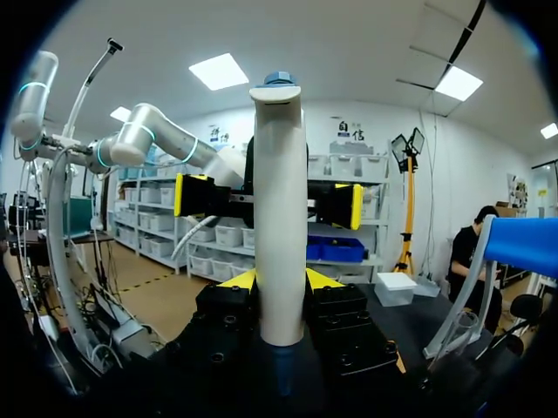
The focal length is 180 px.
- depth reading for point (403, 97): 6.1 feet
- depth reading for point (323, 259): 5.5 feet
- depth reading for point (354, 260): 5.3 feet
- depth reading for point (250, 109): 8.5 feet
- depth reading for point (166, 123): 1.5 feet
- depth reading for point (401, 175): 6.6 feet
